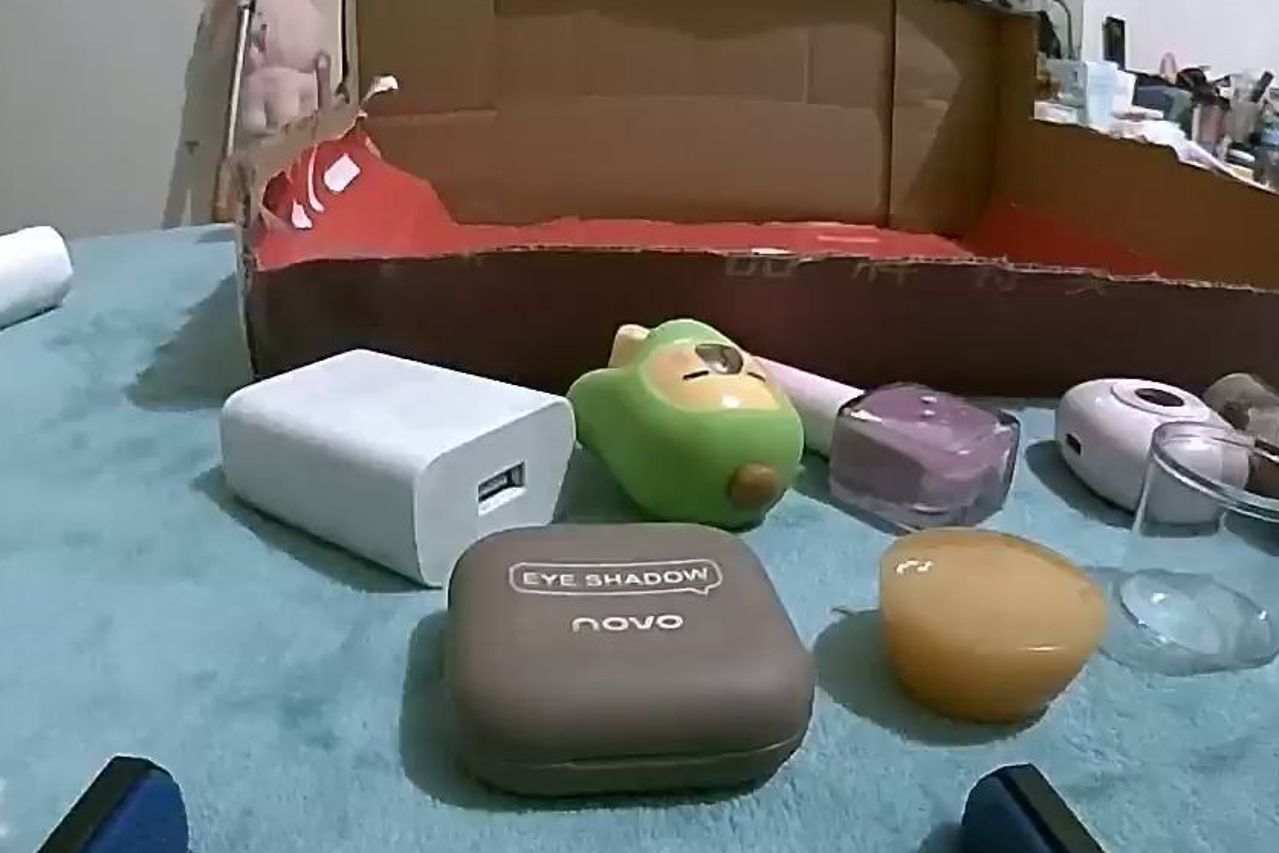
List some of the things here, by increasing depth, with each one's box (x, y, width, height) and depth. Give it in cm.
- brown eye shadow case: [445, 524, 369, 272]; 11.5 cm
- white power adapter: [220, 350, 355, 237]; 15.4 cm
- green toy figure: [570, 319, 234, 210]; 17.0 cm
- purple glass jar: [830, 384, 189, 146]; 18.4 cm
- white oval device: [1054, 378, 190, 136]; 18.9 cm

